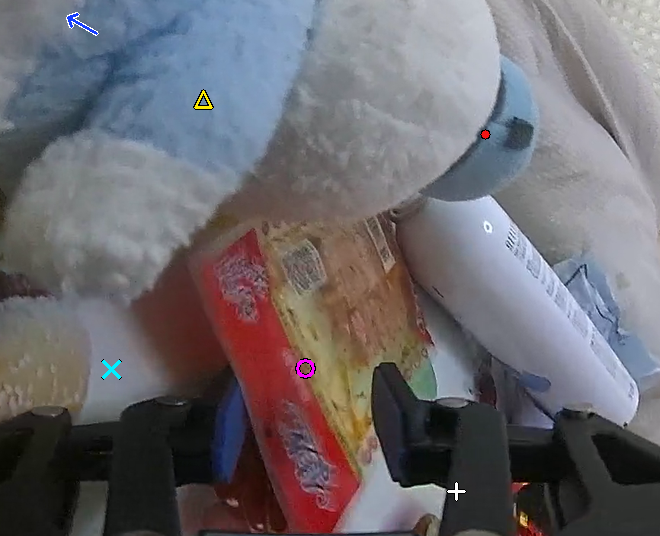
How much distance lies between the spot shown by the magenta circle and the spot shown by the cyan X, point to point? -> 2.8 inches
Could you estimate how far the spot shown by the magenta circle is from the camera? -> 7.4 inches
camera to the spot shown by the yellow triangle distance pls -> 2.9 inches
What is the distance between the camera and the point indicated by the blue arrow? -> 2.1 inches
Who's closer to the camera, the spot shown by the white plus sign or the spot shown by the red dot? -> the spot shown by the white plus sign
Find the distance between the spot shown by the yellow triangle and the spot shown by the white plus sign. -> 2.5 inches
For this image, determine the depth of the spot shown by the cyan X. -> 5.3 inches
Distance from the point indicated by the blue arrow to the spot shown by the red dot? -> 5.8 inches
